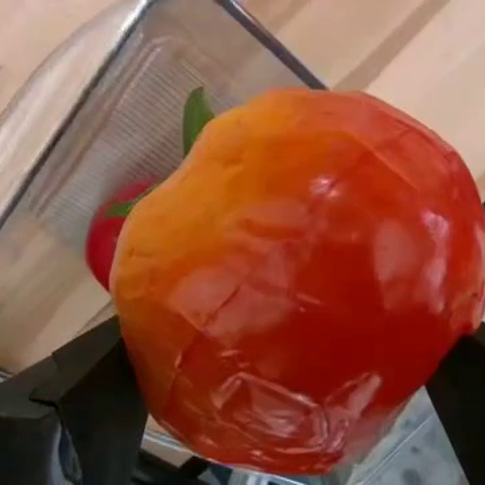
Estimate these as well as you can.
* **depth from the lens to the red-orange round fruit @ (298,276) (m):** 0.069
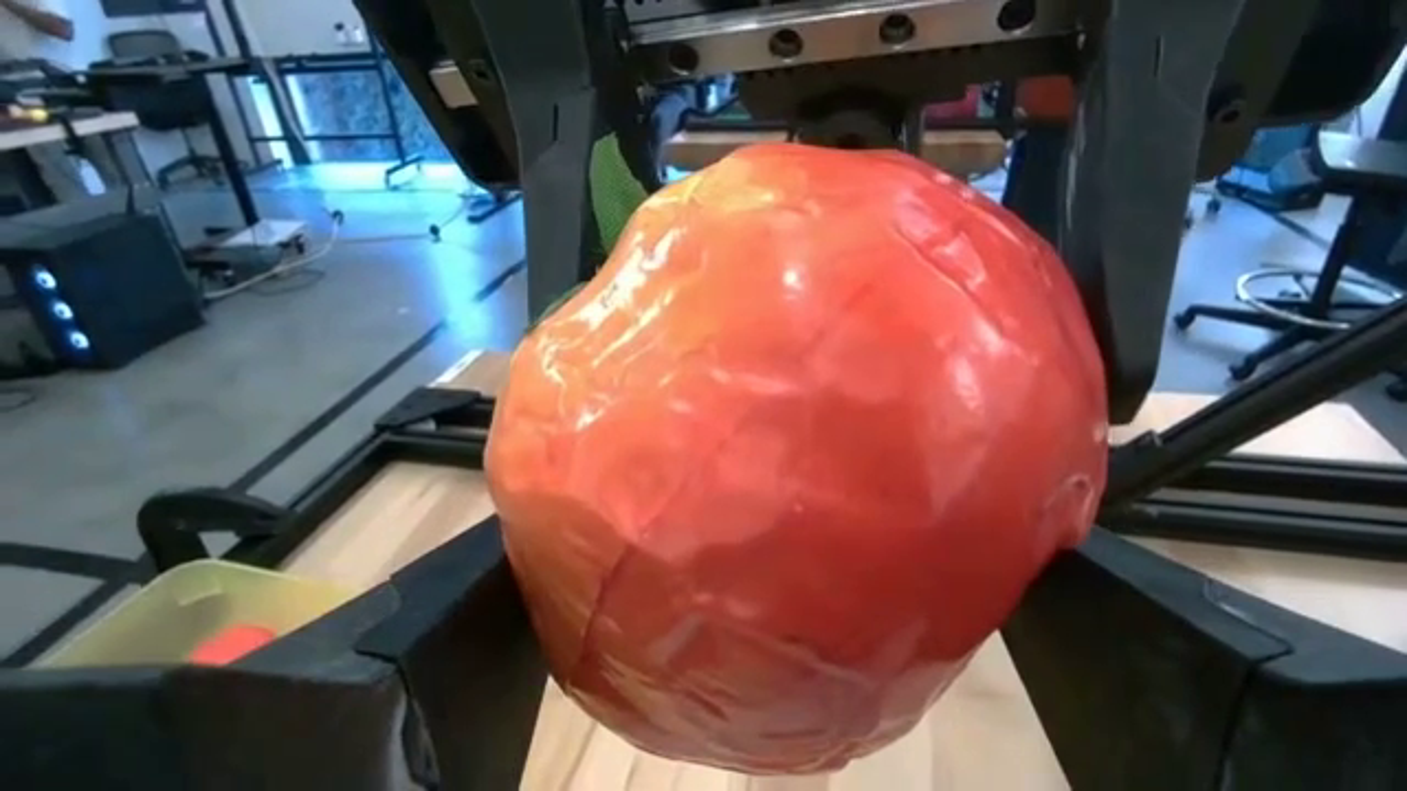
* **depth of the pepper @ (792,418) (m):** 0.065
